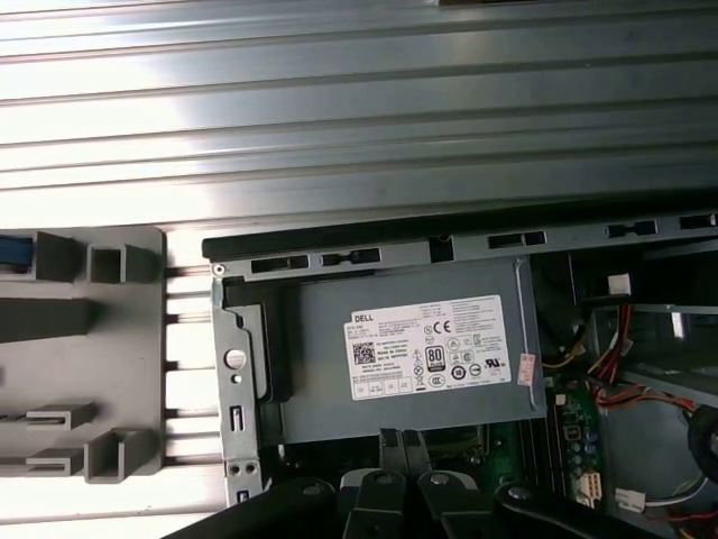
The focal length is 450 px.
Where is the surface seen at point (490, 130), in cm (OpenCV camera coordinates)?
(11.3, -12.4, 38.0)

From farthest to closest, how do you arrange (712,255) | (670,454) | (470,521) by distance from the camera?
1. (670,454)
2. (712,255)
3. (470,521)

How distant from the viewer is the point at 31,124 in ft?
1.267

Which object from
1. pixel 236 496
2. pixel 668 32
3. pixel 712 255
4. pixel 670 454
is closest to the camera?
pixel 236 496

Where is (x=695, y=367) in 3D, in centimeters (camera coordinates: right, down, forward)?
(24.2, 6.7, 31.6)

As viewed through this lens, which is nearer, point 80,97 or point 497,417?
point 497,417

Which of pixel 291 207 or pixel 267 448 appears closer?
pixel 267 448

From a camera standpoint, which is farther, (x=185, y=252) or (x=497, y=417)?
(x=185, y=252)

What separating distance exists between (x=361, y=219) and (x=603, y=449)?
27.2cm

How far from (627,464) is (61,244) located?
499 millimetres

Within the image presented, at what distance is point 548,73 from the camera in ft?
1.253

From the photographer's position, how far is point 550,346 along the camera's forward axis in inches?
14.21

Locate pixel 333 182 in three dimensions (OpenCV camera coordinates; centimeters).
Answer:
(-2.1, -7.9, 38.0)

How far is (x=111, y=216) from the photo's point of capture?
1.250 feet

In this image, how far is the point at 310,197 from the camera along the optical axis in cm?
37.9

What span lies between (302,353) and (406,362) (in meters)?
0.051

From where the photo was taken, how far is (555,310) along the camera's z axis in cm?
36.3

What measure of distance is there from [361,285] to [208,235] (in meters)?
0.212

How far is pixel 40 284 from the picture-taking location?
37.1 centimetres

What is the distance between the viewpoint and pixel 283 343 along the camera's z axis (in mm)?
210

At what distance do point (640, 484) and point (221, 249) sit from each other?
377mm

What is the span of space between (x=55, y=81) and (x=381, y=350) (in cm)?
38.8

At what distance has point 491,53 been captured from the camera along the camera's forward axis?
38.3 cm
